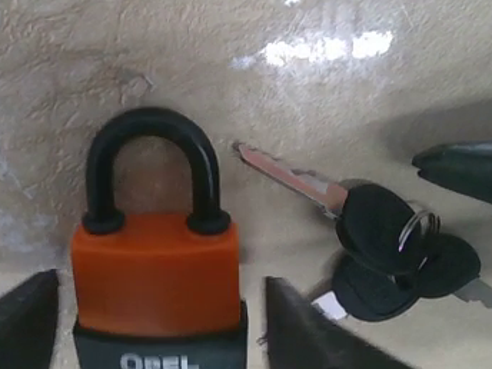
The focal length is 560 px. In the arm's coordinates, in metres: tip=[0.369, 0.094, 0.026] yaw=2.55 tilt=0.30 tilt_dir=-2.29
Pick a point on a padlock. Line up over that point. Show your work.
Padlock: pixel (160, 309)
Where the gripper would land: (159, 285)
Offset right in the picture ≈ 0.001 m
Offset up in the picture ≈ 0.003 m
Picture right, in the arm's axes = (cos(yaw), sin(yaw)) = (cos(2.55), sin(2.55)) = (-0.830, 0.558)
Picture up, in the arm's axes = (-sin(yaw), cos(yaw)) = (-0.558, -0.830)
Move = offset right × picture right + offset up × picture up = 0.001 × (-0.830, 0.558) + 0.003 × (-0.558, -0.830) = (-0.003, -0.002) m
New position = tip + move = (0.369, 0.094) + (-0.003, -0.002) = (0.366, 0.092) m
Distance to move = √((-0.003)² + (-0.002)²) = 0.004 m
Lined up to begin with (within 0.02 m)? 0.004 < 0.02, so yes
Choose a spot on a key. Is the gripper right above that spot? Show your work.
Key: pixel (379, 230)
Where the gripper would land: (159, 285)
Offset right in the picture ≈ 0.057 m
Offset up in the picture ≈ 0.016 m
Picture right, in the arm's axes = (cos(yaw), sin(yaw)) = (cos(2.55), sin(2.55)) = (-0.830, 0.558)
Picture up, in the arm's axes = (-sin(yaw), cos(yaw)) = (-0.558, -0.830)
Move = offset right × picture right + offset up × picture up = 0.057 × (-0.830, 0.558) + 0.016 × (-0.558, -0.830) = (-0.056, 0.019) m
New position = tip + move = (0.369, 0.094) + (-0.056, 0.019) = (0.313, 0.113) m
Distance to move = √((-0.056)² + 0.019²) = 0.059 m
Lined up (within 0.02 m)? 0.059 ≥ 0.02, so no
